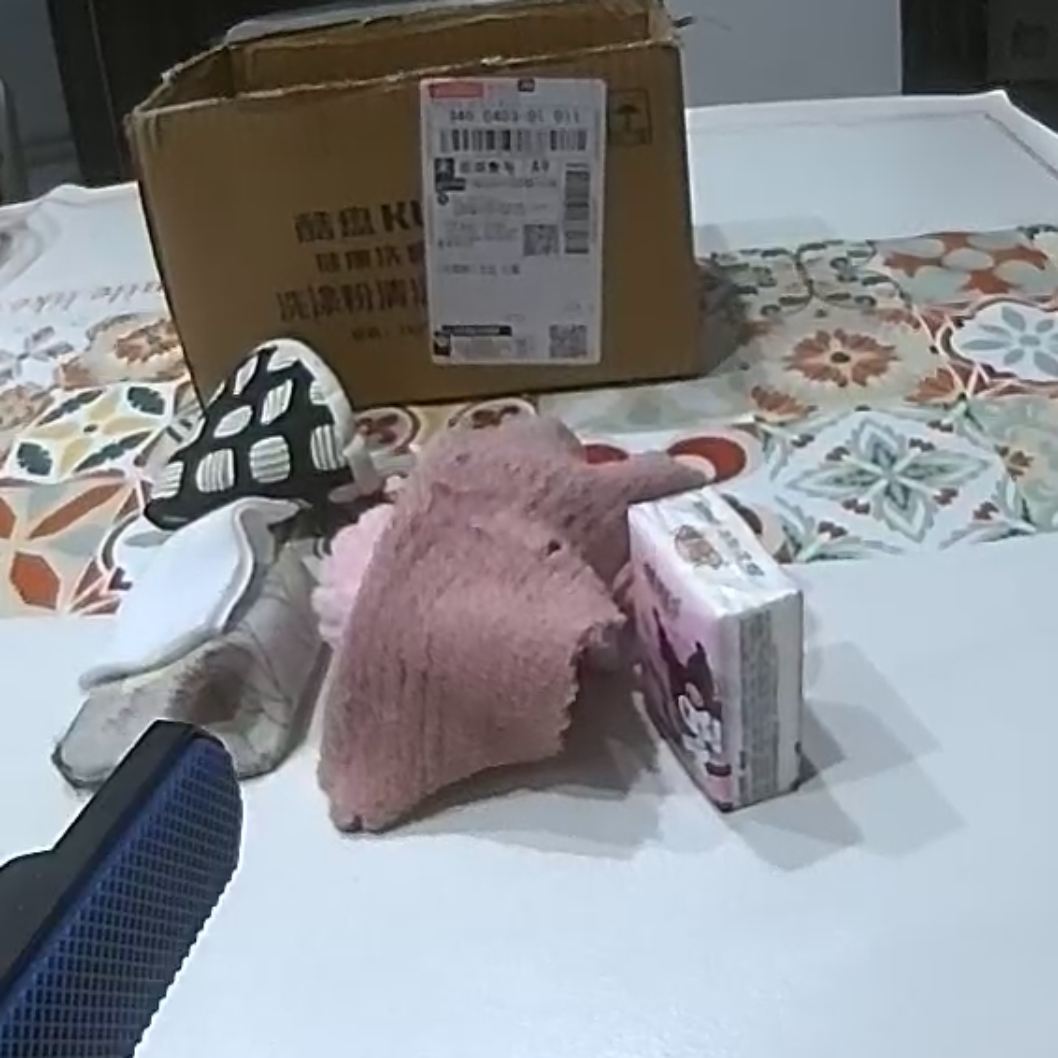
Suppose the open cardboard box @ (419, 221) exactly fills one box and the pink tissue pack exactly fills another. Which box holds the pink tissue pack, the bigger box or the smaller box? the smaller box
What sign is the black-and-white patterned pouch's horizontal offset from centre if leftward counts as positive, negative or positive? positive
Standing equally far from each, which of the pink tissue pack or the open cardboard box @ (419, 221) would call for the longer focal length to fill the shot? the pink tissue pack
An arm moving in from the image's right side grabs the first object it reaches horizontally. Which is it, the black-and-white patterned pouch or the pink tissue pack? the pink tissue pack
